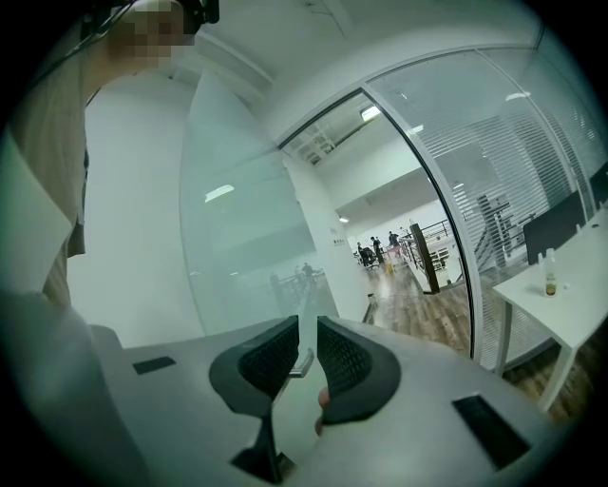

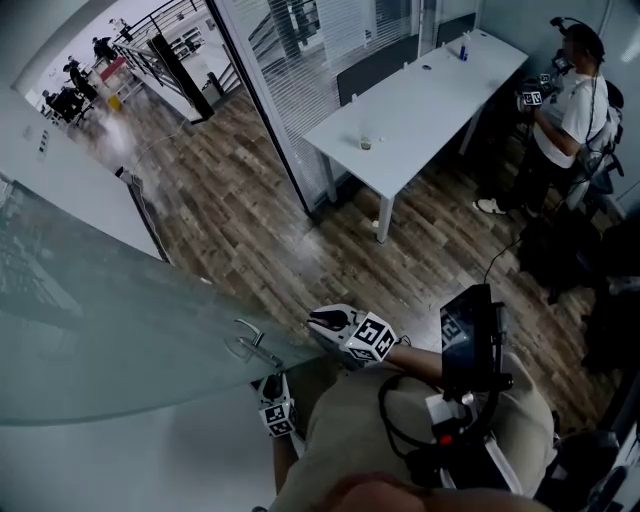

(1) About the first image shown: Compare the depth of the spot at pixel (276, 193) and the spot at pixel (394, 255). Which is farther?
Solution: The spot at pixel (394, 255)
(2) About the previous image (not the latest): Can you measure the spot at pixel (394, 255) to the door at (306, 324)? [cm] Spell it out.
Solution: Four hundred four centimetres
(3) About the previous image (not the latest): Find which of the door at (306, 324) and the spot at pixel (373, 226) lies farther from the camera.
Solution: The spot at pixel (373, 226)
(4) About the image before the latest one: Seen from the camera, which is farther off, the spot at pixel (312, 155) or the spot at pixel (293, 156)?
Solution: The spot at pixel (312, 155)
